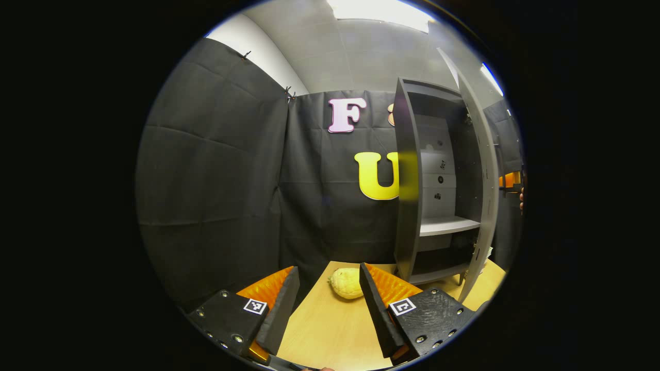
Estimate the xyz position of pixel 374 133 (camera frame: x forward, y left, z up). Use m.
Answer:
(0.980, -0.301, 0.405)

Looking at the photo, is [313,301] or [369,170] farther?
[369,170]

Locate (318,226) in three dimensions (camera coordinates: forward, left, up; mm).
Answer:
(1025, 59, -282)

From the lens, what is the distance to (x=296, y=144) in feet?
3.632

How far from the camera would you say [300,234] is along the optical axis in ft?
3.498

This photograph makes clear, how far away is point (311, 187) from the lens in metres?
1.056

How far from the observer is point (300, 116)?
3.761ft

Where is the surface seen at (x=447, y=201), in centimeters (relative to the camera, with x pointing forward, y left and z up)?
(69.8, -63.2, -8.1)

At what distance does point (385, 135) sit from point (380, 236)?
724 mm

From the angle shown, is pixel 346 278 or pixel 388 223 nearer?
pixel 346 278

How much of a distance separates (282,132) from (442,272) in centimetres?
139.1

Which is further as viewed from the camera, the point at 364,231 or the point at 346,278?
the point at 364,231

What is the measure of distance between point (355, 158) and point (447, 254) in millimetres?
828

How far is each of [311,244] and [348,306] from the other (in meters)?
0.599

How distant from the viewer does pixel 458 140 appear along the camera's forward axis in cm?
63.0

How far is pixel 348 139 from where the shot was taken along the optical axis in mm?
1024

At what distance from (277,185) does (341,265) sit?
753 millimetres

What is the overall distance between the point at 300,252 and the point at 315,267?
0.161m

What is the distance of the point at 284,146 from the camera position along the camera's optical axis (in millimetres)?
1155

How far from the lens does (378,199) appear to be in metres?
0.939

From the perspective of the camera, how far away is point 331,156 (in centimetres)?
104.1
